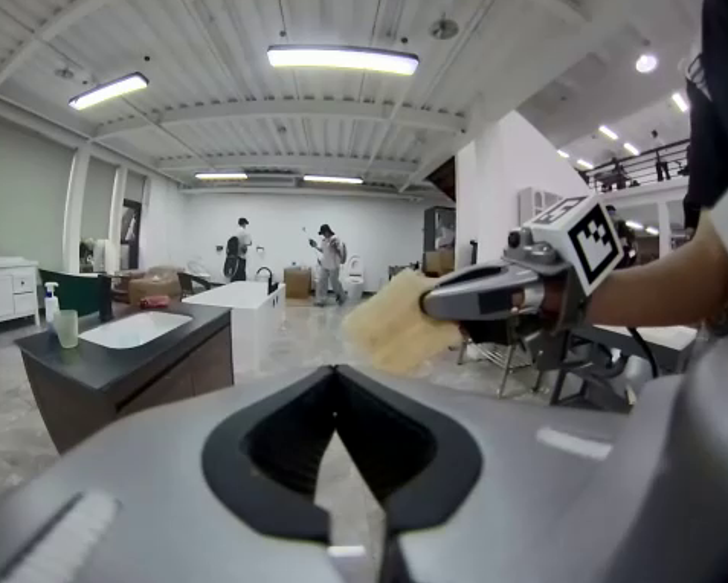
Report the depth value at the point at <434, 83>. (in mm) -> 1783 millimetres or so.
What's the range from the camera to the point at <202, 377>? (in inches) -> That's 30.8 inches.
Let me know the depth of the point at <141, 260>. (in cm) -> 358.7 centimetres, roughly.
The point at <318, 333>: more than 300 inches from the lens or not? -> No.
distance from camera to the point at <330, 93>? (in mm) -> I'd say 2024 millimetres.
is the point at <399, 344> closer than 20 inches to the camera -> Yes.
